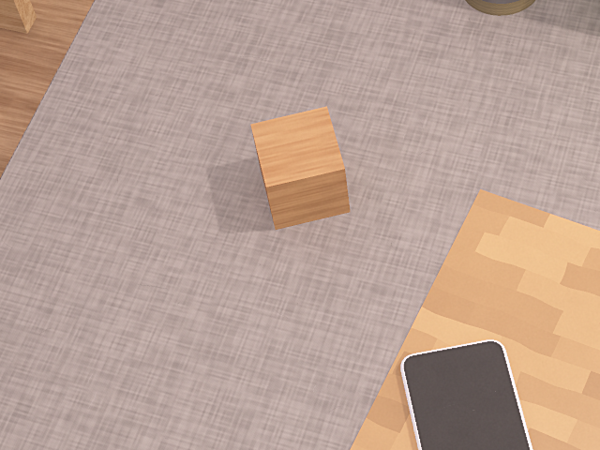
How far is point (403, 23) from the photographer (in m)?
1.111

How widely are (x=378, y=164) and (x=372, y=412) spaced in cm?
21.0

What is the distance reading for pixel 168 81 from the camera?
1103 mm

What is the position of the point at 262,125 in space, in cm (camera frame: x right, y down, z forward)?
(-2.8, -7.5, 99.6)

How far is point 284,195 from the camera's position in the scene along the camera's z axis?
0.980 meters

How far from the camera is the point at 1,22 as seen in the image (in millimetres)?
2269

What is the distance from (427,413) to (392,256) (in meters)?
0.135

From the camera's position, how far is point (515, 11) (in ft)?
3.620

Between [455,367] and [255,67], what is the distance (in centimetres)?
32.2

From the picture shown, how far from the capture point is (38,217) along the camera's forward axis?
3.423 ft

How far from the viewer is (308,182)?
973 mm

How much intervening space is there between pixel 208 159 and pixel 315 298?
6.09 inches

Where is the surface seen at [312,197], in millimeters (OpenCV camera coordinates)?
(9, -21, 990)

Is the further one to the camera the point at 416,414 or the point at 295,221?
the point at 295,221

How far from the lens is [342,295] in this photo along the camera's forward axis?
98.0cm

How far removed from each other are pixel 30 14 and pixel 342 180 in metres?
1.415

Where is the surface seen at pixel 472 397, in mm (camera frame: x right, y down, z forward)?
(118, 118, 916)

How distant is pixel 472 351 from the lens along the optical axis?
3.066 feet

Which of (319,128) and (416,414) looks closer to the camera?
(416,414)

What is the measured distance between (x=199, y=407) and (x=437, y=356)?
172 millimetres
